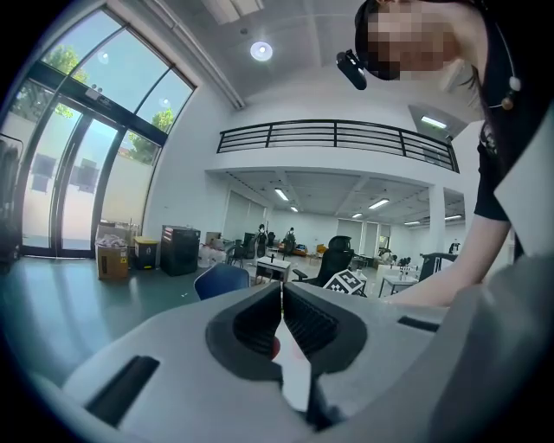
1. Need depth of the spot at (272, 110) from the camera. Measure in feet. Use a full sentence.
The distance between the lens and the spot at (272, 110) is 9.6 ft.
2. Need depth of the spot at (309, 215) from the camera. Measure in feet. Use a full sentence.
The distance between the lens and the spot at (309, 215) is 21.0 ft.
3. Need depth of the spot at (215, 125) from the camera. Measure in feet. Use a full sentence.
The distance between the lens and the spot at (215, 125) is 9.8 ft.
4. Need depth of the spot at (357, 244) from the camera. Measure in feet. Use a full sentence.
The distance between the lens and the spot at (357, 244) is 19.3 ft.
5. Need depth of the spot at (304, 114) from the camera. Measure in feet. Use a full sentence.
The distance between the lens and the spot at (304, 114) is 8.7 ft.
